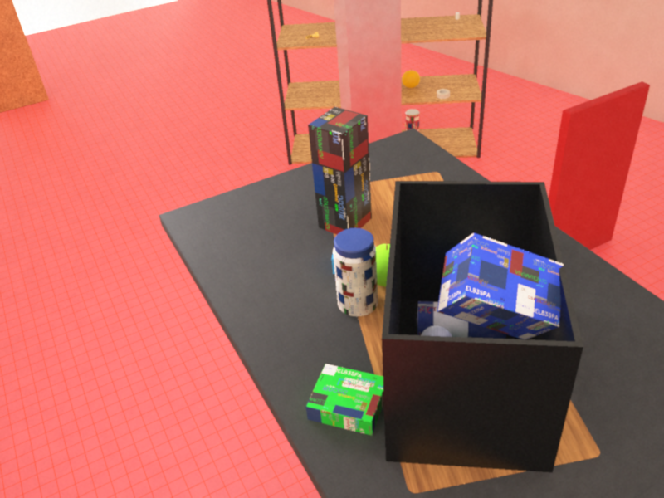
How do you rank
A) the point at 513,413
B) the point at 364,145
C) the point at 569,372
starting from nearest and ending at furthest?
the point at 569,372
the point at 513,413
the point at 364,145

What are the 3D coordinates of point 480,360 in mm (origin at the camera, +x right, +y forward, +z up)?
(155, 676, -116)

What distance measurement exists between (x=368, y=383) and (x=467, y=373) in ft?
0.692

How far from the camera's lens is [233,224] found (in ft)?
4.035

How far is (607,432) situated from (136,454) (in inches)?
54.61

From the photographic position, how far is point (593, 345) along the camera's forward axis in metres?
0.933

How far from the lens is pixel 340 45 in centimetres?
239.1

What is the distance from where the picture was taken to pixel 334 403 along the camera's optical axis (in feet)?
2.791

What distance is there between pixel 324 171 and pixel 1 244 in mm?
2052

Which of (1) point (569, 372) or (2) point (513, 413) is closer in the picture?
(1) point (569, 372)

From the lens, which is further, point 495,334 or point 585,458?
point 495,334

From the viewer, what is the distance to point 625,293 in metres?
1.012

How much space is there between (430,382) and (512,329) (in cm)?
12.2

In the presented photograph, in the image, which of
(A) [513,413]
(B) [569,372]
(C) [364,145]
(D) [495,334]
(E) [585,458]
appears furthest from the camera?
(C) [364,145]

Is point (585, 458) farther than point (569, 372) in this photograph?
Yes

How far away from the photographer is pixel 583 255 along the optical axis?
3.573 ft

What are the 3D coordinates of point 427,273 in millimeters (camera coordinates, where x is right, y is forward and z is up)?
(146, 994, -37)

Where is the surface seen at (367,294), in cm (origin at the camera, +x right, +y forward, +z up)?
(5.3, 98.1, -6.8)

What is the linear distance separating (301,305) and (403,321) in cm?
16.7

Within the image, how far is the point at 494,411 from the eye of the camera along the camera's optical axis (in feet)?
2.376

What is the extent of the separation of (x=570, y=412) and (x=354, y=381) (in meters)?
0.283

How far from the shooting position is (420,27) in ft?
8.898

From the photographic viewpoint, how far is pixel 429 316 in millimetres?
930
